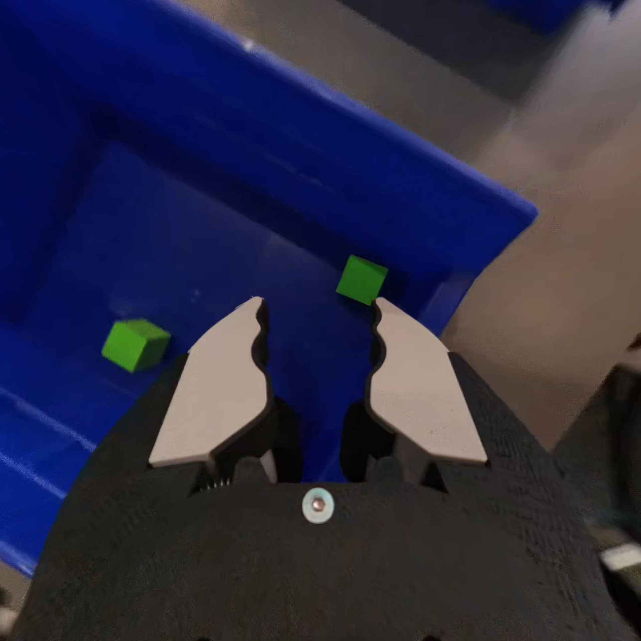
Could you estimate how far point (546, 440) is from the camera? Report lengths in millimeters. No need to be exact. 188 mm
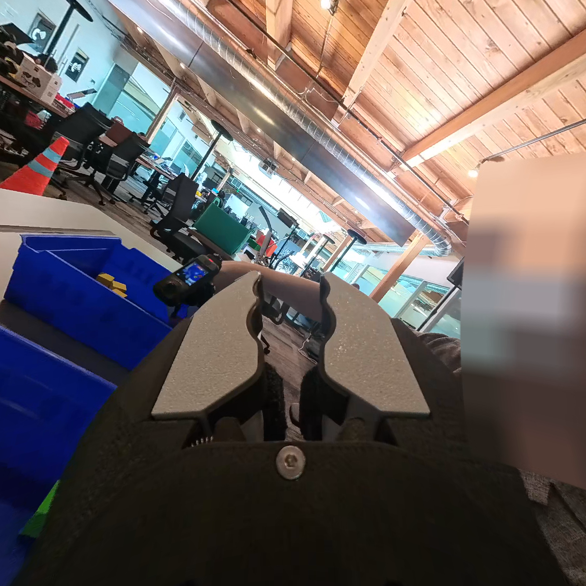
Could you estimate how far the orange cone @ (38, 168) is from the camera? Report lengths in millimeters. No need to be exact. 1625 mm
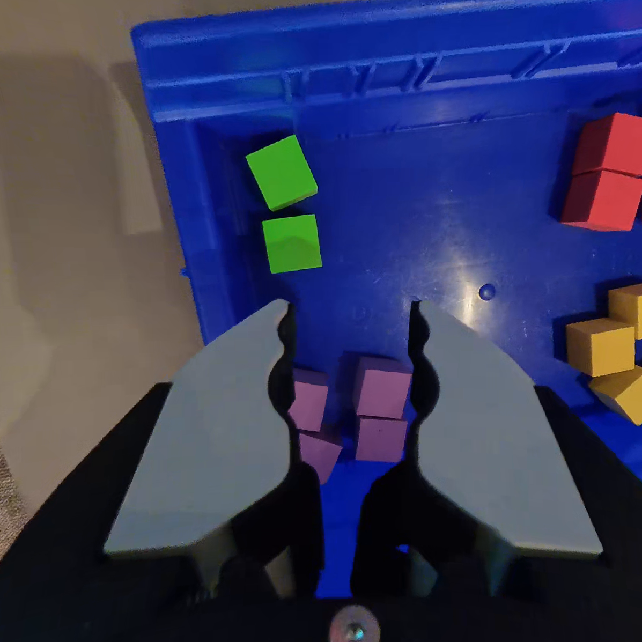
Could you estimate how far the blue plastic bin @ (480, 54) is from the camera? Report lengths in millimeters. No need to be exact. 152 mm
